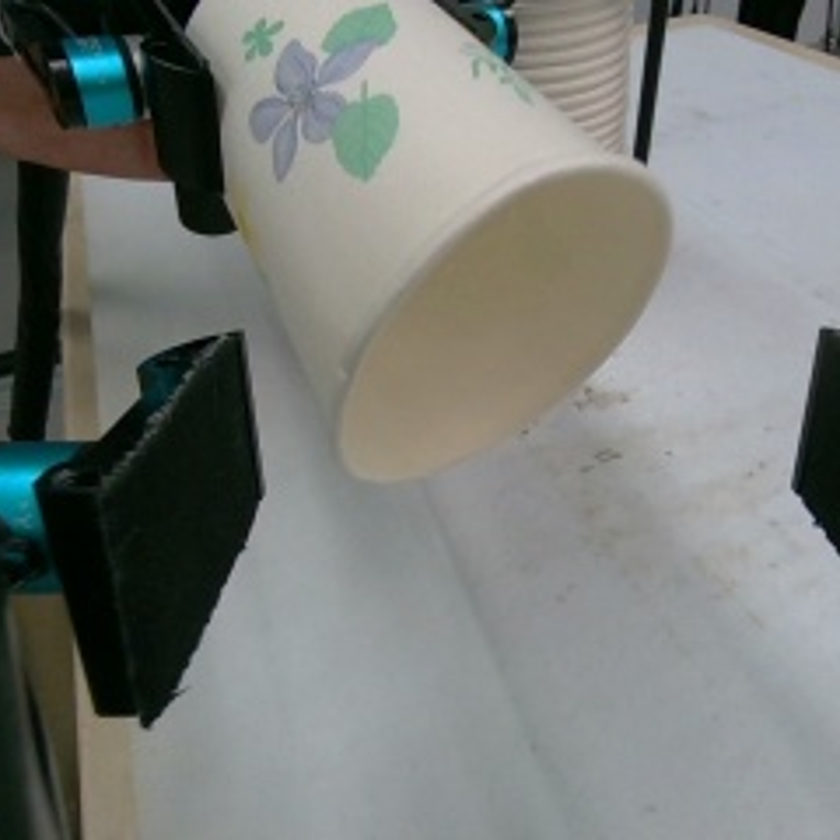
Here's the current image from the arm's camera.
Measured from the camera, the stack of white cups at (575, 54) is 273 millimeters away.
